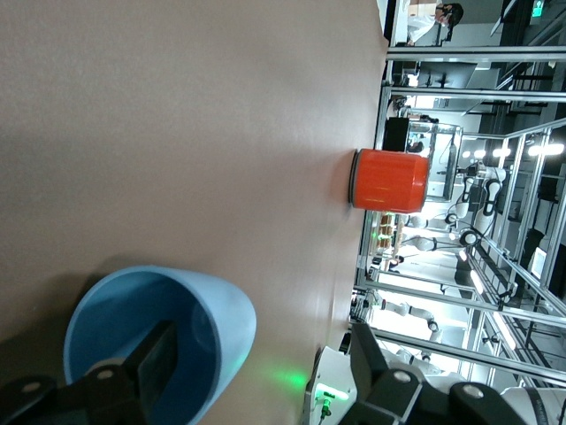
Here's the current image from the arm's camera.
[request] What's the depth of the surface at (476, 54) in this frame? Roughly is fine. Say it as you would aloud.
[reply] One hundred twenty centimetres
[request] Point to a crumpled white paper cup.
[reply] Not in the image
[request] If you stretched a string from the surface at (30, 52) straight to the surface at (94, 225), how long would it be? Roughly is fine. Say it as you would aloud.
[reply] Eight centimetres
